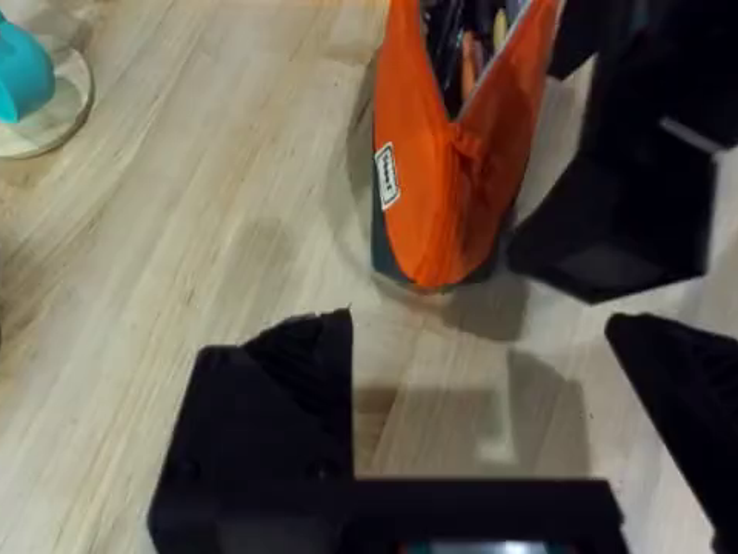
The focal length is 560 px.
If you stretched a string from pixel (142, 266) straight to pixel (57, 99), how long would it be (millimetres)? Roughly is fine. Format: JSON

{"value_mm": 141}

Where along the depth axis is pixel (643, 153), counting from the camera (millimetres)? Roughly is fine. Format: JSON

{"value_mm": 179}

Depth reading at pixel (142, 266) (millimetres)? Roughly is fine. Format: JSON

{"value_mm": 365}

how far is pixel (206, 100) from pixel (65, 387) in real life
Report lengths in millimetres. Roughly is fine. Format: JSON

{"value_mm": 216}

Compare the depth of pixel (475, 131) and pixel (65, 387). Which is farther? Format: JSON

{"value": "pixel (65, 387)"}

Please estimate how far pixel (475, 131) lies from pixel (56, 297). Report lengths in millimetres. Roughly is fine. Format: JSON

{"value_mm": 282}

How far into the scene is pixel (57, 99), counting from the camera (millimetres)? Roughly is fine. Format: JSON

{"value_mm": 391}

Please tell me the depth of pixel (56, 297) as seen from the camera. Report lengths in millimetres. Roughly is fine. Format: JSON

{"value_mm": 359}

